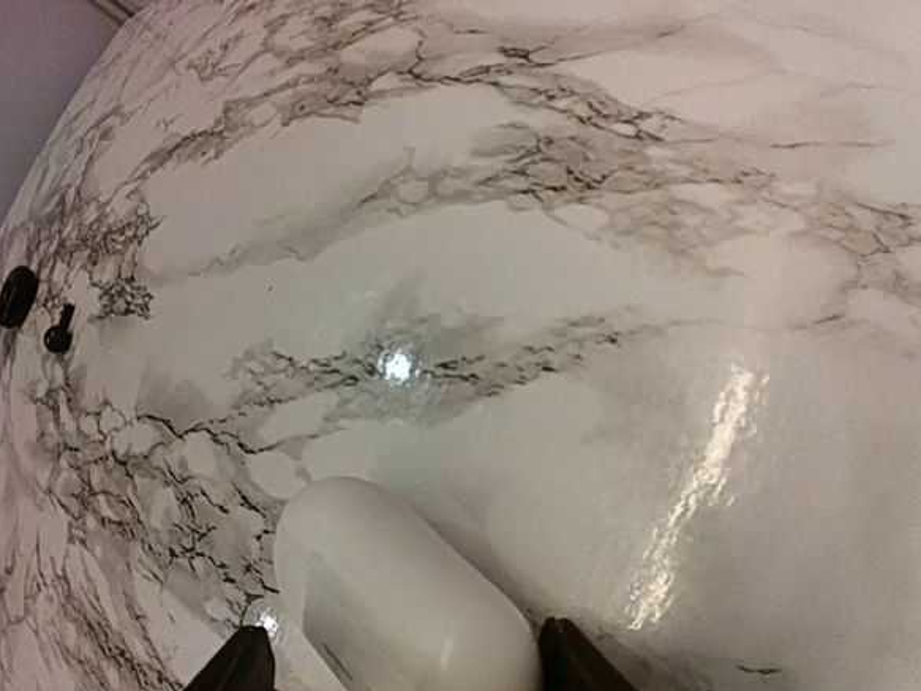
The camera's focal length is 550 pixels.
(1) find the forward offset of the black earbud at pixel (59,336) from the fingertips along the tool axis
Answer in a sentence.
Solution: The forward distance from the fingertips along the tool axis to the black earbud at pixel (59,336) is 19 centimetres.
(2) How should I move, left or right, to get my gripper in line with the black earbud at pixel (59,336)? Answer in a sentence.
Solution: For alignment with the black earbud at pixel (59,336), the direction of travel is left.
